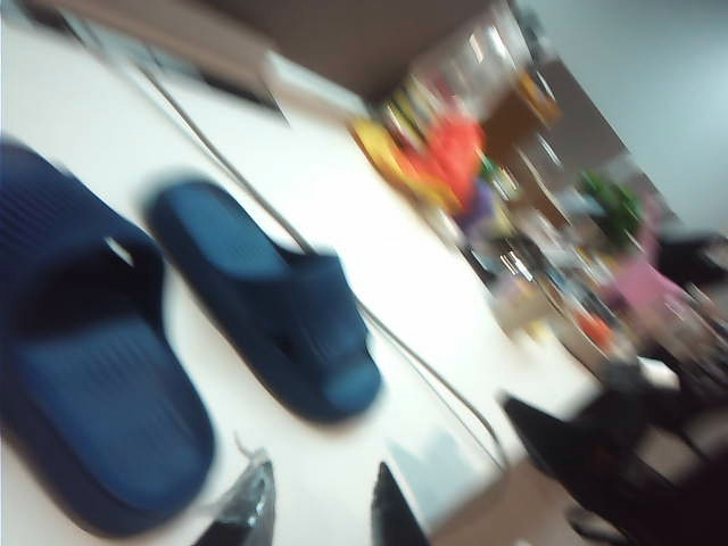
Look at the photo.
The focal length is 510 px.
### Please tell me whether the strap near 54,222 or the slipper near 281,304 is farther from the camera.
the slipper

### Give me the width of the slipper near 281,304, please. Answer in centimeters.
10.8 centimeters

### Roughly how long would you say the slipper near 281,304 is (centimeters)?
25.0 centimeters

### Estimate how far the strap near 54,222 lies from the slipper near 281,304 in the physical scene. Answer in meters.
0.165 meters

